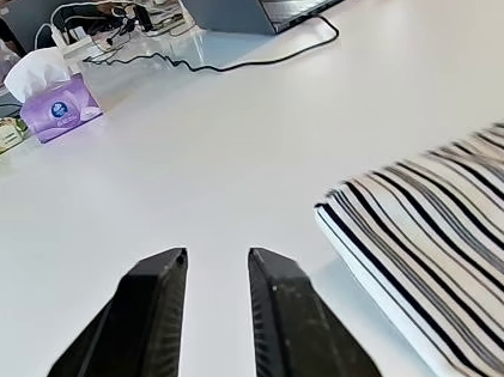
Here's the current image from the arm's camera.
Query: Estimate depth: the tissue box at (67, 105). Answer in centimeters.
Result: approx. 58 cm
